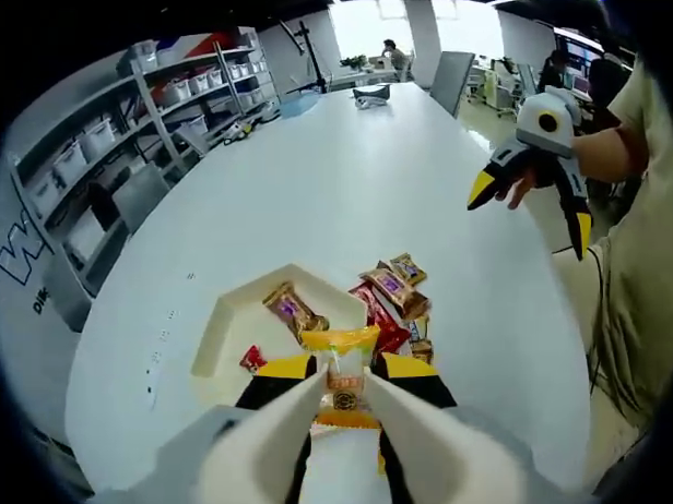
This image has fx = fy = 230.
how far away is the white table at [316, 178] from the camera in this shot
I need it in m.

0.481 meters.

camera to the spot at [533, 307] distance pls
I need it in m.

0.188 meters.

Q: distance between the white table at [316, 178] and the cream tray at [223, 320] (m)?

0.344 meters.

